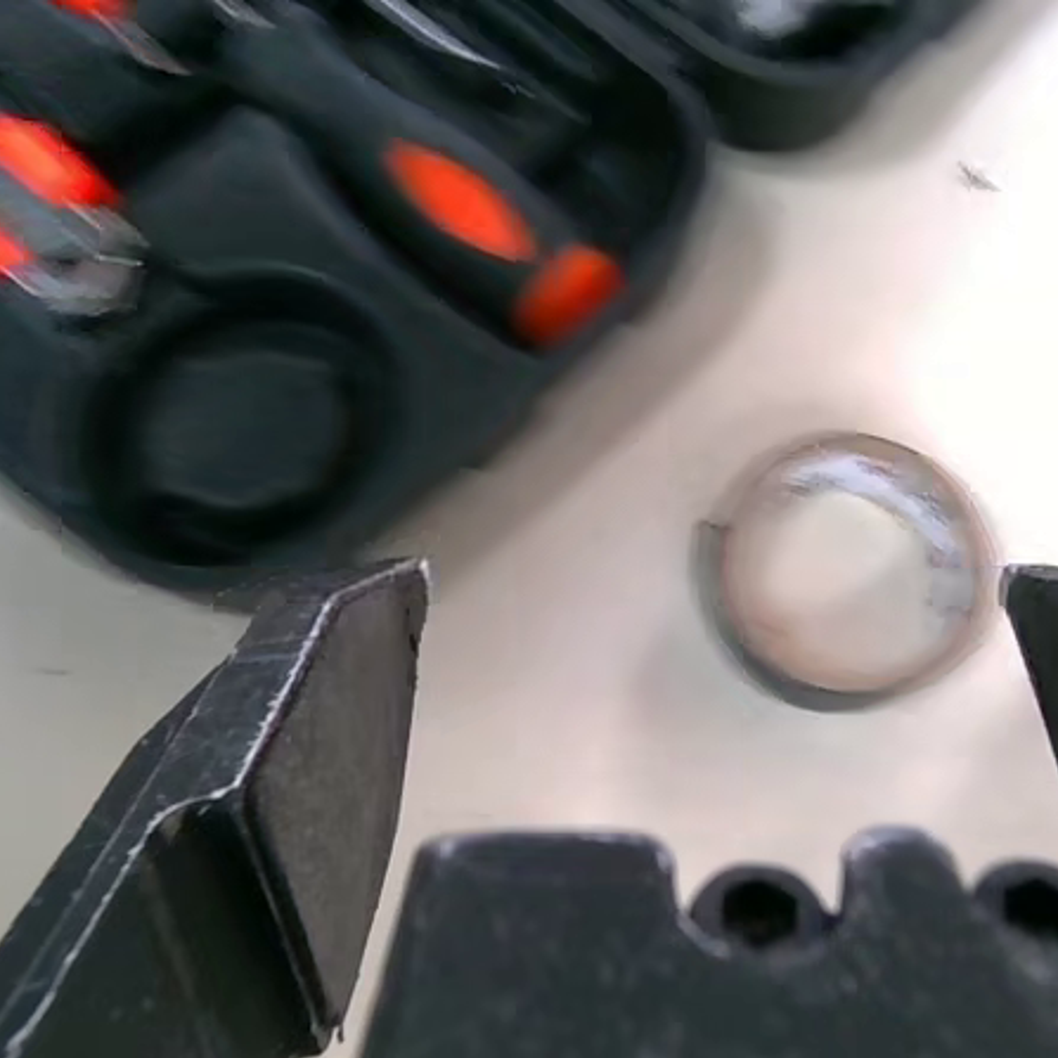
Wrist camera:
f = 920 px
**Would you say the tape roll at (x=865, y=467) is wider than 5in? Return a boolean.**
False

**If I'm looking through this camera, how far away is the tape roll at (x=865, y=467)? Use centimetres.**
16cm.

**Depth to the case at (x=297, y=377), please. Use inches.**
6in.

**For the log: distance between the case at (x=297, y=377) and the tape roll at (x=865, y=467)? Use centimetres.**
10cm.

